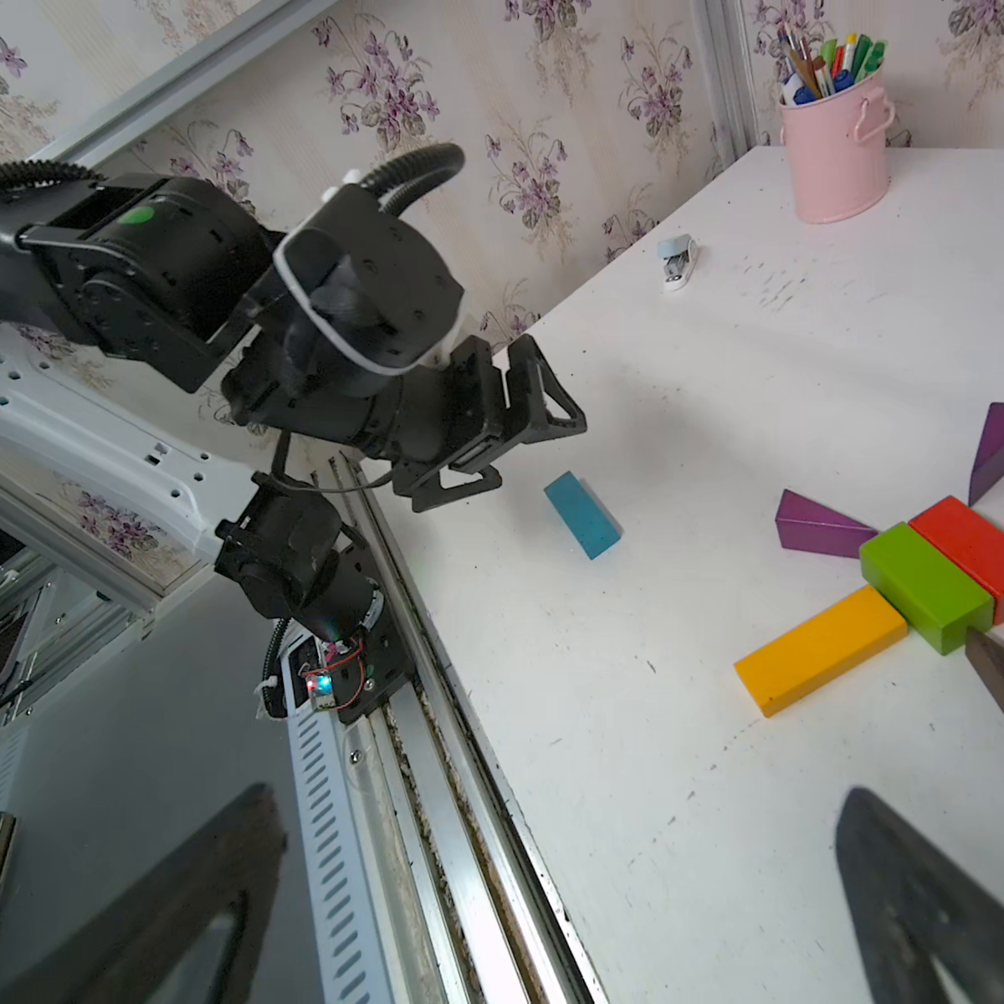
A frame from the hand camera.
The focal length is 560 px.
### How big is the yellow block at <859, 625> along its longest side?
A: 2.9 centimeters B: 9.1 centimeters C: 5.2 centimeters
B

### Identify the one closer to the camera: the pen cup at <832, 130> or the yellow block at <859, 625>.
A: the pen cup B: the yellow block
B

